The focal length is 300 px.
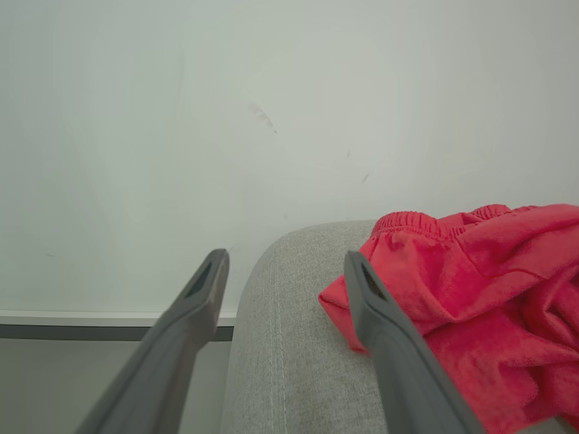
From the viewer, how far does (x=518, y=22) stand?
1.263 ft

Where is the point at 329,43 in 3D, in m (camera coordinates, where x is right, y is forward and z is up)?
(0.049, 0.385, 0.219)

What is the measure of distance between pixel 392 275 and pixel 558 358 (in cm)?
7.2

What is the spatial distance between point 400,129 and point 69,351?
0.697 m

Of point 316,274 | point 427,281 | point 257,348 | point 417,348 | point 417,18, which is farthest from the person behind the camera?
point 417,18

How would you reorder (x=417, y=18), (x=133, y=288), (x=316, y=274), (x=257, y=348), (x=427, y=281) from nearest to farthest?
(x=427, y=281)
(x=257, y=348)
(x=316, y=274)
(x=417, y=18)
(x=133, y=288)

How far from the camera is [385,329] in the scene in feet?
0.240

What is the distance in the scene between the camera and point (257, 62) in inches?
15.27

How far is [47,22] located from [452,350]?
1.697 feet

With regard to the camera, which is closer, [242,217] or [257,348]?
[257,348]

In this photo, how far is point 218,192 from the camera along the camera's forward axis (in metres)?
0.454

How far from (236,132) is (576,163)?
547mm

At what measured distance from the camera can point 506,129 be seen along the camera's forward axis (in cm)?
44.2

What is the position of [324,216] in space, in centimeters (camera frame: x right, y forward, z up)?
(5.6, 48.4, 0.1)

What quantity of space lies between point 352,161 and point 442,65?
0.170m

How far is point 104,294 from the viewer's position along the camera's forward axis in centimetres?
51.4

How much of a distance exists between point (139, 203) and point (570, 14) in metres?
0.657

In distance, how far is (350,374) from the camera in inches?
6.08

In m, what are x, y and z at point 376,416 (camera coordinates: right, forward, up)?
(0.042, 0.132, -0.096)

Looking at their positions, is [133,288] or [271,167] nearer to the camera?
[271,167]

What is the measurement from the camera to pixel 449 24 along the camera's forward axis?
1.257ft

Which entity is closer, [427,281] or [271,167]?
[427,281]

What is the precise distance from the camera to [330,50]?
38.8 cm
